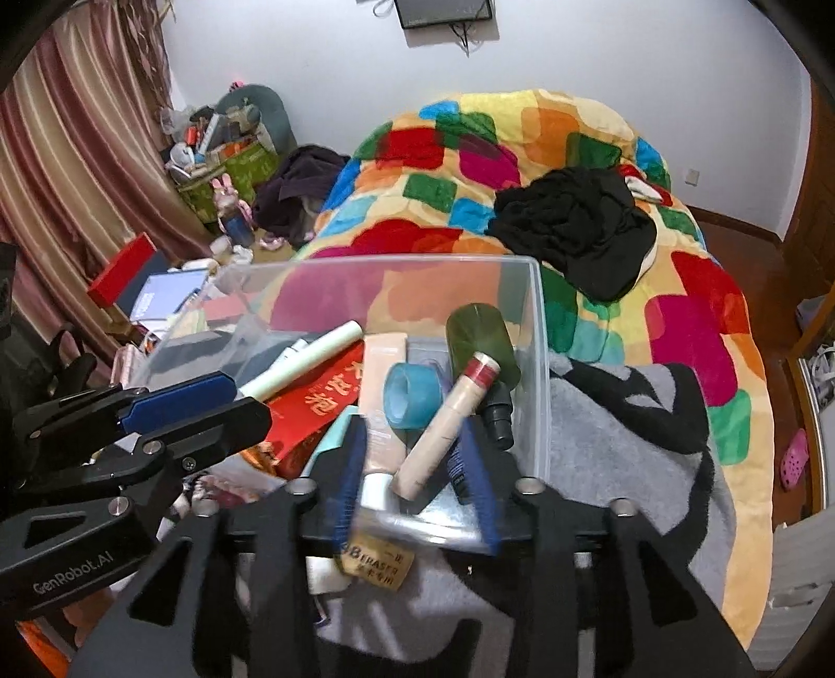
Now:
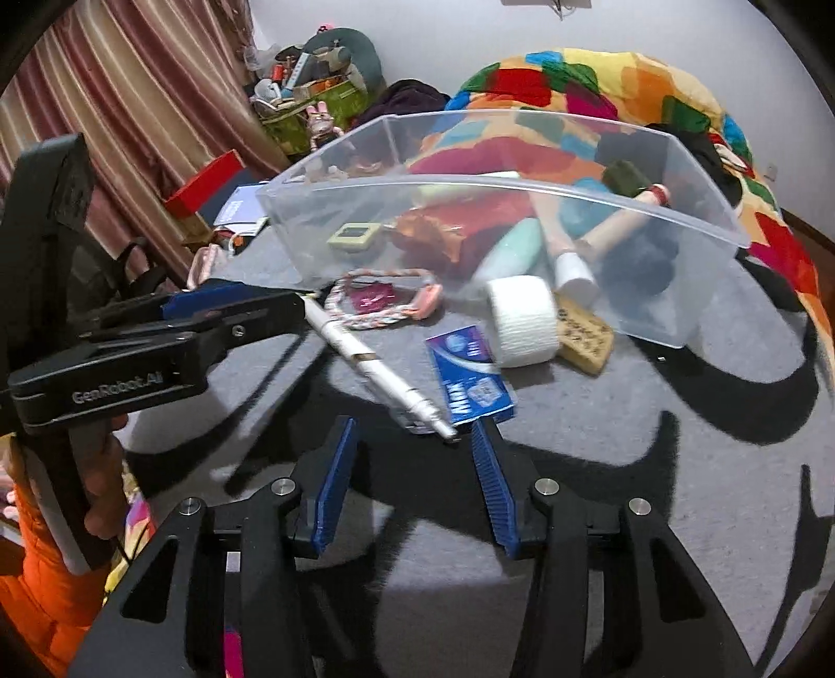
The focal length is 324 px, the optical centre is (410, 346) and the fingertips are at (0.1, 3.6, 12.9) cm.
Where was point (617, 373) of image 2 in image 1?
[417, 588]
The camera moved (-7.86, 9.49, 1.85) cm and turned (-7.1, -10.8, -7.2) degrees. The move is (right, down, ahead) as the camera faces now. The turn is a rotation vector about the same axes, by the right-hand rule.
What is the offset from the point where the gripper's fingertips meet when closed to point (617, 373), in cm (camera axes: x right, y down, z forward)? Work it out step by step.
In image 1: (417, 588)
Lens distortion: too large to triangulate
Depth by eye ≈ 12.5 cm
Right of the camera ≈ 9.5 cm
Down from the camera ≈ 1.2 cm
Offset = (right, down, depth) - fingertips = (9.5, 1.2, 12.5) - (0.1, 3.6, 12.9) = (9.4, -2.4, -0.4) cm
Between the fingers? no
